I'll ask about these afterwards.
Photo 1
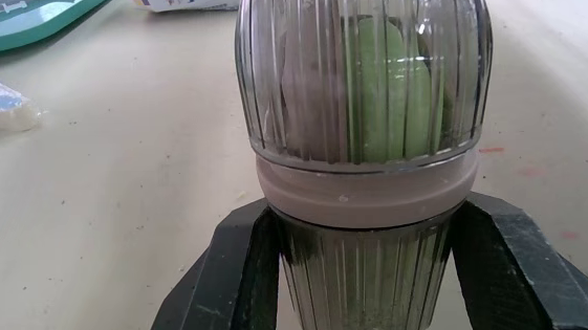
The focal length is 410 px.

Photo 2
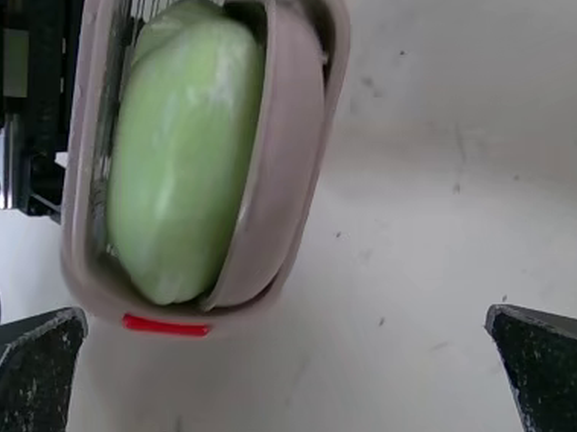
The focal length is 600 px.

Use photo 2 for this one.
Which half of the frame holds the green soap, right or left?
left
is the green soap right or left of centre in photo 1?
right
